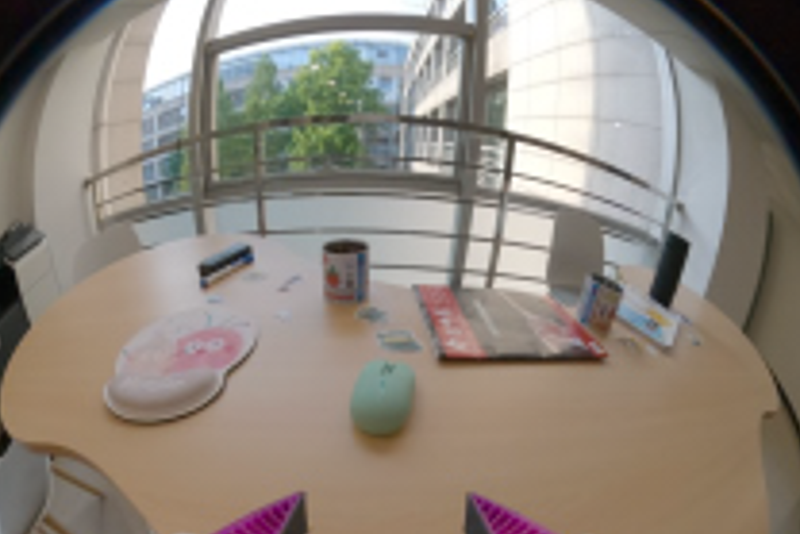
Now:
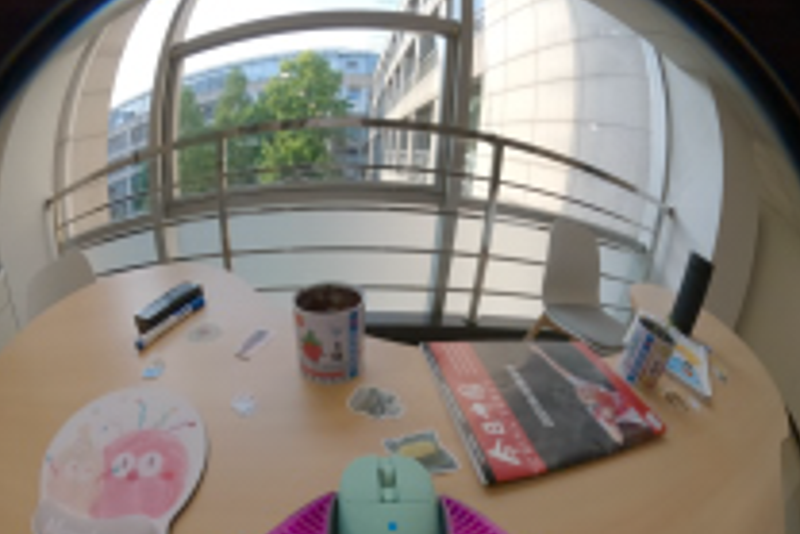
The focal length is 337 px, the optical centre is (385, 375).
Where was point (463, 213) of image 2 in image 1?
[479, 201]
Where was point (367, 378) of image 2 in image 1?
[370, 301]
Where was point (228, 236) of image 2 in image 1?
[264, 217]
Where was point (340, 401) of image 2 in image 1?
[350, 313]
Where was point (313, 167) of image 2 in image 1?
[343, 155]
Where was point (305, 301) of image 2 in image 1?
[329, 248]
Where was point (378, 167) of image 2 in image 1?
[404, 158]
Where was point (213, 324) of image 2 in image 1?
[260, 272]
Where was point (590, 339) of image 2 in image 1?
hidden
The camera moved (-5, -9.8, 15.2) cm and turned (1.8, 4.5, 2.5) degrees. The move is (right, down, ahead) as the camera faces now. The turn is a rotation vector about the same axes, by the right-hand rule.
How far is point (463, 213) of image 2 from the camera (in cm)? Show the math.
In image 1: (479, 201)
Lens distortion: too large to triangulate
Estimated depth ≈ 149.6 cm
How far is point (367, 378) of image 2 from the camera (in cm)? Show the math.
In image 1: (370, 301)
Lens distortion: small
Without the rotation = (370, 301) rotated by (-1.8, -4.5, -2.5) degrees = (341, 313)
Parallax in y = 313 - 378 = -65 px
Pixels from centre = 313 - 375 = -62 px
Depth = (focal length × move down - pixels from centre × move ahead) / parallax = (337 × (-9.8) - (-62) × 15.2) / (-65) = (-3302.6 - (-942.4)) / (-65) = -2360.2 / (-65) = 36.3 cm
